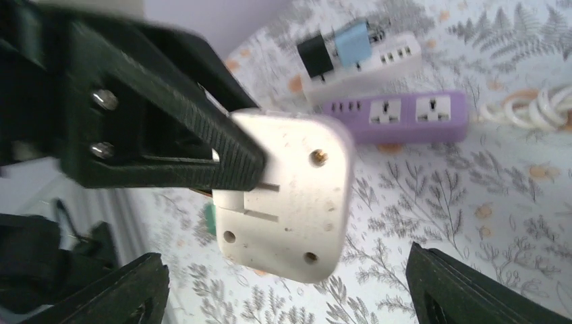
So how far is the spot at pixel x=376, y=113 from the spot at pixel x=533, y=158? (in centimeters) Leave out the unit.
15.6

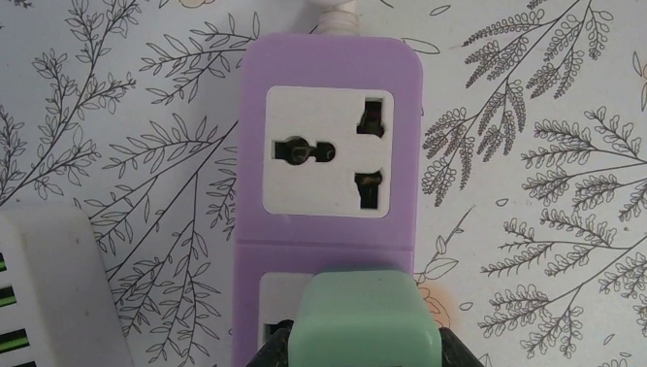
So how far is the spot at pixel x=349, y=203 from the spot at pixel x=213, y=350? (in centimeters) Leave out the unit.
7.7

